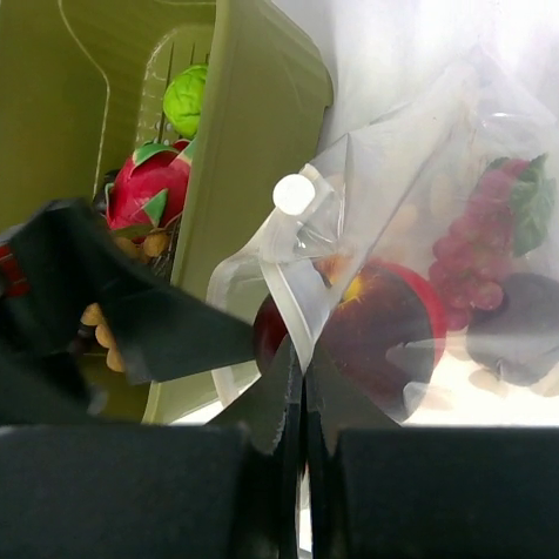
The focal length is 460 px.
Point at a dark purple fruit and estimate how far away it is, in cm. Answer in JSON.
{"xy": [519, 339], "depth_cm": 29.1}
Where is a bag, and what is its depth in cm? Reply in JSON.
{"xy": [433, 247], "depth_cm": 30.4}
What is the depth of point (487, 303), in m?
0.293
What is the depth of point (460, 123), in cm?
33.1
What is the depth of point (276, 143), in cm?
33.6
